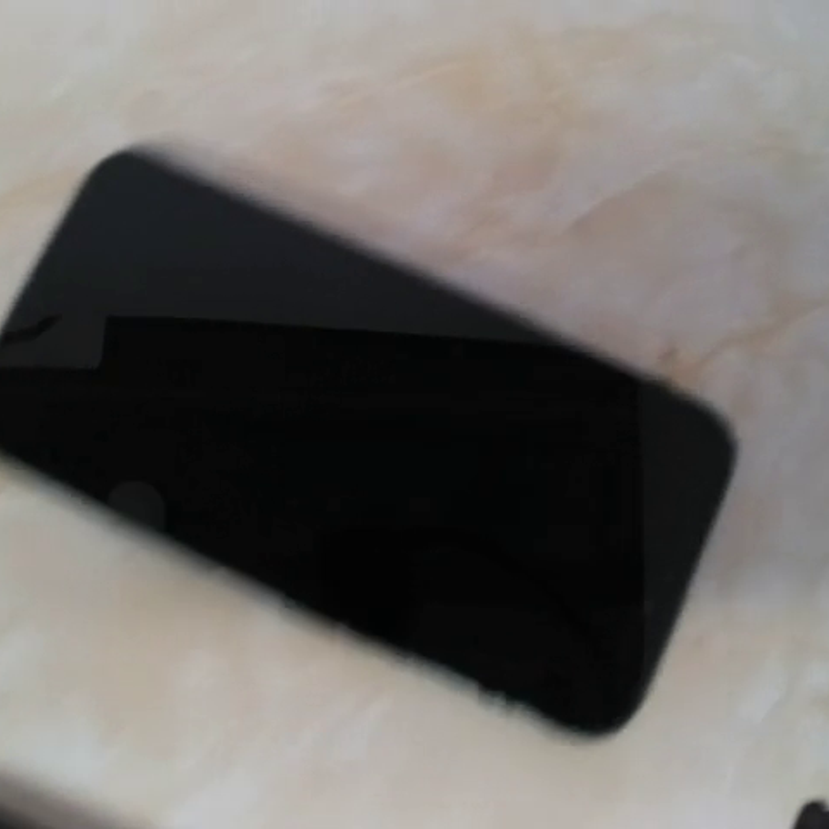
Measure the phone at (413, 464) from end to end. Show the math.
Actual size ≈ 14.3 cm
Endpoints: (27, 286), (685, 590)
Size in pixels = √((685 − 27)² + (590 − 286)²) = 725 px
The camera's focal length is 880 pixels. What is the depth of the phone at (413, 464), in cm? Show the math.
Distance = focal length × actual size / size in pixels = 880 × 14.3 / 725 = 17.4 cm
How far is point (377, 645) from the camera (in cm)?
16.2
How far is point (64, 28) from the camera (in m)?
0.186
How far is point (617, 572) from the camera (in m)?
0.163
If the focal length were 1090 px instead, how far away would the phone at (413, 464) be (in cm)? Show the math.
Distance = focal length × actual size / size in pixels = 1090 × 14.3 / 725 = 21.5 cm
